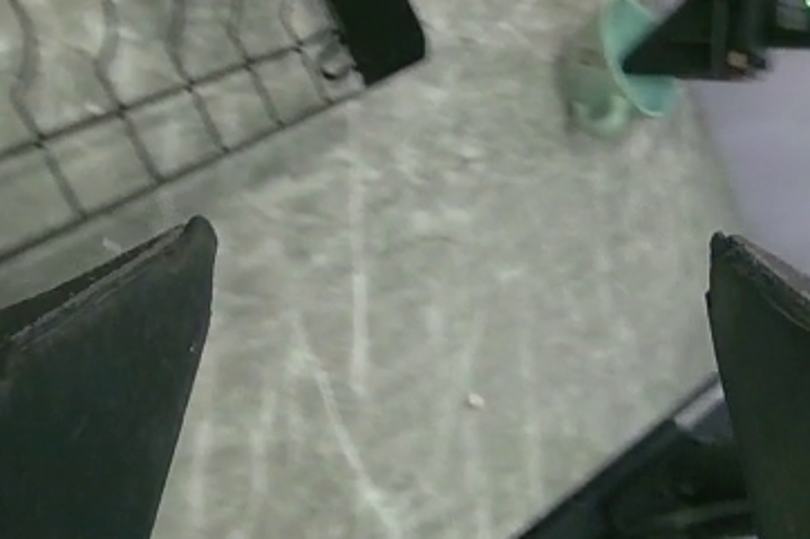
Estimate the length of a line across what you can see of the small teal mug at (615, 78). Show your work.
Physical span: about 8.2 cm
Endpoints: (593, 13), (630, 123)
Span in the image = sqrt((630 - 593)^2 + (123 - 13)^2) = 116 px
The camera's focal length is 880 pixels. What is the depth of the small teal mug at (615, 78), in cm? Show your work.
Depth = focal length * physical span / span in the image = 880 * 8.2 / 116 = 62.2 cm
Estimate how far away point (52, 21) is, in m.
0.359
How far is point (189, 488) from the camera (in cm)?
33.9
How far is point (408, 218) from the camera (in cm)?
48.1
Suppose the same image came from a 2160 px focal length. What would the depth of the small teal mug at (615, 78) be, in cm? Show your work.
Depth = focal length * physical span / span in the image = 2160 * 8.2 / 116 = 152.7 cm
